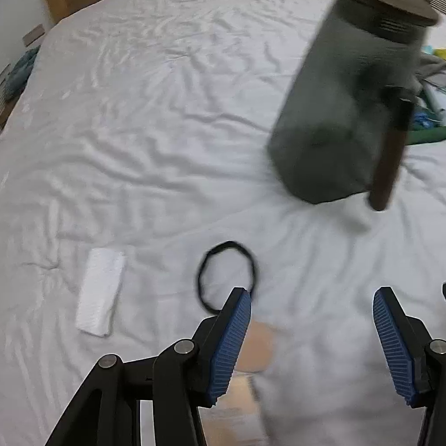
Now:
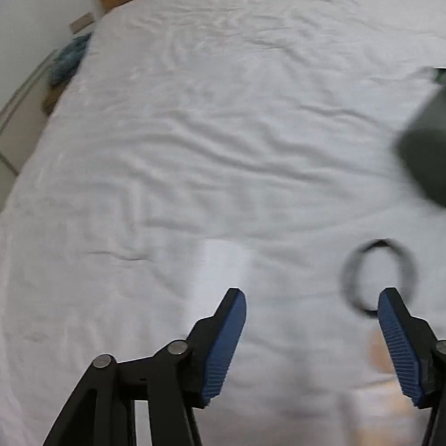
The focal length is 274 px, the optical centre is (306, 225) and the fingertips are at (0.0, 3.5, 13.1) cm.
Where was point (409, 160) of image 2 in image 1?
[276, 159]
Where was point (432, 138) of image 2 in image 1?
[287, 133]
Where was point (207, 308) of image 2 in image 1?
[92, 307]
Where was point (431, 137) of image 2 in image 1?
[286, 132]
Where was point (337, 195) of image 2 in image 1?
[199, 200]
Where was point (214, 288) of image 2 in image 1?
[97, 290]
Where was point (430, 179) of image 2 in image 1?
[295, 176]
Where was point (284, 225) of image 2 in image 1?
[152, 233]
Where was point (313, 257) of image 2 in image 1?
[171, 260]
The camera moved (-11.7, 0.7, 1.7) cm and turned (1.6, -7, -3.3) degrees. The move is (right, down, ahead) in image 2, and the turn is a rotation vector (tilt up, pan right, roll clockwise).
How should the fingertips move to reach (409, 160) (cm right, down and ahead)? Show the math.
Match in image 1: (276, 159)
Lens distortion: too large to triangulate
Depth by eye ≈ 30.4 cm
Right of the camera ≈ 12.3 cm
Down from the camera ≈ -7.8 cm
Offset = (right, down, depth) - fingertips = (12.3, -7.8, 30.4) - (0.0, 3.5, 13.1) = (12.3, -11.3, 17.3) cm
Between the fingers? no
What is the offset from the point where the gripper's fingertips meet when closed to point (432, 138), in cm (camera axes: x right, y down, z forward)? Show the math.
Match in image 1: (287, 133)
Lens distortion: too large to triangulate
Depth by eye ≈ 26.7 cm
Right of the camera ≈ 13.8 cm
Down from the camera ≈ -9.6 cm
Offset = (right, down, depth) - fingertips = (13.8, -9.6, 26.7) - (0.0, 3.5, 13.1) = (13.8, -13.1, 13.6) cm
Between the fingers? no
